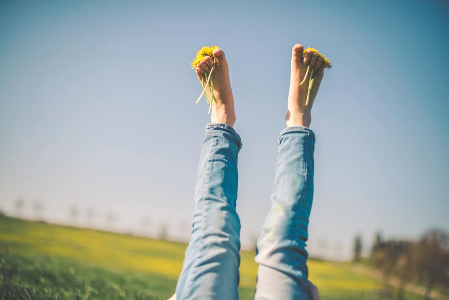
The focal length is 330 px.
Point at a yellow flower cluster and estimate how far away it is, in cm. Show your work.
Location: (203, 54)
Endpoints: (190, 65), (216, 45)
Apparent size = √((216 − 190)² + (65 − 45)²) = 33 px
Actual size ≈ 8.7 cm
Distance = focal length × actual size ÷ apparent size = 330 × 8.7 ÷ 33 = 87.0 cm
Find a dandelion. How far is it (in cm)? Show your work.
Location: (209, 79)
Endpoints: (205, 45), (209, 113)
Apparent size = √((209 − 205)² + (113 − 45)²) = 68 px
Actual size ≈ 18.2 cm
Distance = focal length × actual size ÷ apparent size = 330 × 18.2 ÷ 68 = 88.3 cm
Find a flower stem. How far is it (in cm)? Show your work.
Location: (206, 85)
Endpoints: (197, 103), (214, 66)
Apparent size = √((214 − 197)² + (103 − 66)²) = 41 px
Actual size ≈ 10.6 cm
Distance = focal length × actual size ÷ apparent size = 330 × 10.6 ÷ 41 = 85.3 cm
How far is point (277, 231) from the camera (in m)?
0.590
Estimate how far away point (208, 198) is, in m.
0.635
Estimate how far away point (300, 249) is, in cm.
58.2
